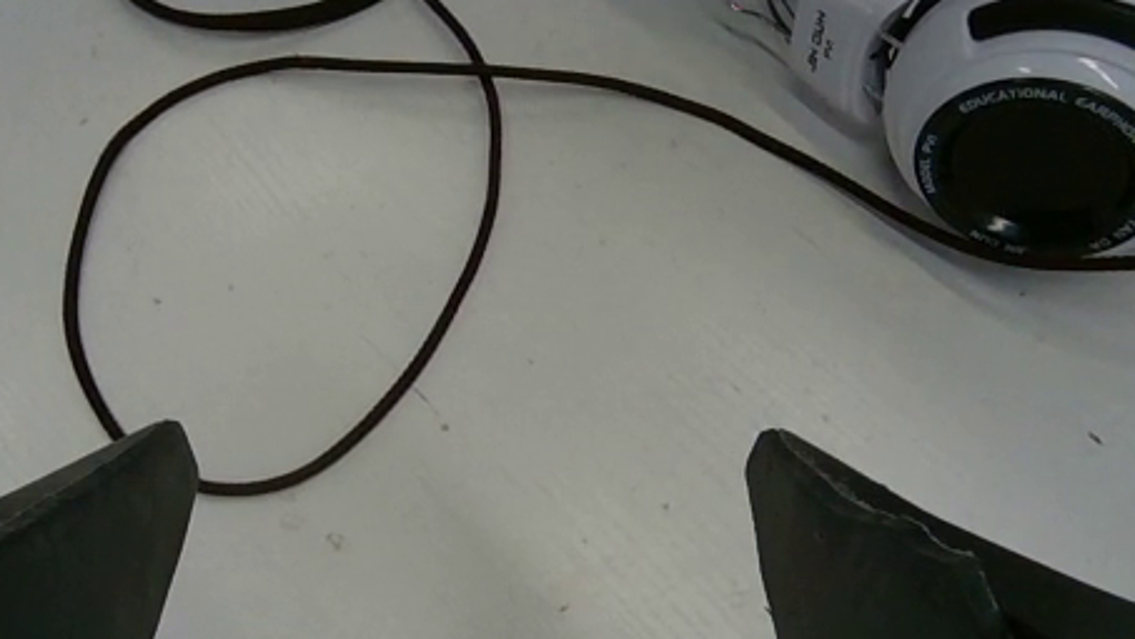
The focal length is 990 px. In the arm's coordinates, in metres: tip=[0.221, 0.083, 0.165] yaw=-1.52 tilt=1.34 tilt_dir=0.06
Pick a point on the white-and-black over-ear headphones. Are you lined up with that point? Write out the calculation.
White-and-black over-ear headphones: pixel (1073, 106)
Where the gripper would land if lowered vertically: (500, 626)
Offset right in the picture ≈ 0.151 m
Offset up in the picture ≈ 0.117 m
Picture right, in the arm's axes = (cos(yaw), sin(yaw)) = (cos(-1.52), sin(-1.52)) = (0.051, -0.999)
Picture up, in the arm's axes = (-sin(yaw), cos(yaw)) = (0.999, 0.051)
Move = offset right × picture right + offset up × picture up = 0.151 × (0.051, -0.999) + 0.117 × (0.999, 0.051) = (0.125, -0.145) m
New position = tip + move = (0.221, 0.083) + (0.125, -0.145) = (0.346, -0.062) m
Length of the move = √(0.125² + (-0.145)²) = 0.191 m
Lined up (within 0.02 m)? 0.191 ≥ 0.02, so no
